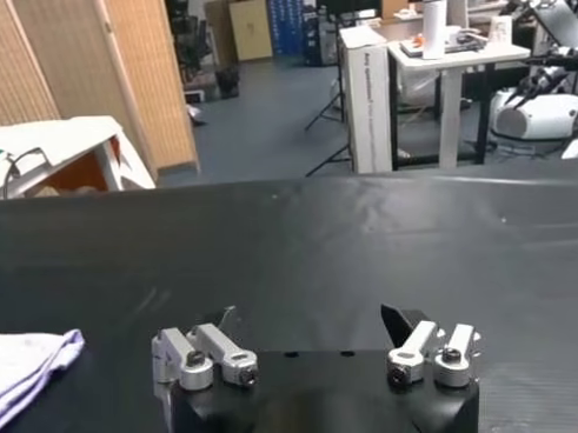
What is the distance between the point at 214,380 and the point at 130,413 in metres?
0.181

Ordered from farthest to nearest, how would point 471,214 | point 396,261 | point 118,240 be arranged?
point 118,240 → point 471,214 → point 396,261

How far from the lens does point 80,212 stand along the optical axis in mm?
594

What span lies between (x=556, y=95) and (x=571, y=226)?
98.10 inches

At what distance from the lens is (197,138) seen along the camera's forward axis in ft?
11.800

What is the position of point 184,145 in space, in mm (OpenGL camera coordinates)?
(-742, 503, -2754)

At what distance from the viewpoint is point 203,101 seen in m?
4.923

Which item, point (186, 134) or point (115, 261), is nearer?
point (115, 261)

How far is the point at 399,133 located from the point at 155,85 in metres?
1.765

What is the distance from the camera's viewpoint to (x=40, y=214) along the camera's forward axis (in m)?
0.609

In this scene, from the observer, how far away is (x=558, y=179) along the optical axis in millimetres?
471

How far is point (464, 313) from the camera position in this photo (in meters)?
0.313

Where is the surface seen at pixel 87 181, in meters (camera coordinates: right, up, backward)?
(-0.686, 0.118, -1.319)

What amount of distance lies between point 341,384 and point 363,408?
14 mm

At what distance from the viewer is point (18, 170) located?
33.74 inches

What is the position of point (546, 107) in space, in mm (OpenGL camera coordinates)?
(1547, 652, -2303)

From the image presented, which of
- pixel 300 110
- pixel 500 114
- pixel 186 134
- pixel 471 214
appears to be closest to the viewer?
pixel 471 214

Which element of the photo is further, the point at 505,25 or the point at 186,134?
the point at 186,134

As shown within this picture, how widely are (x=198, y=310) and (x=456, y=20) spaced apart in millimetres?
2239

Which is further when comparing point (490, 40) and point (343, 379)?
point (490, 40)

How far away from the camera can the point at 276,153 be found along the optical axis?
2.960 m

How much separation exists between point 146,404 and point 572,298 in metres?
0.346

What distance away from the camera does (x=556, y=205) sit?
0.423m
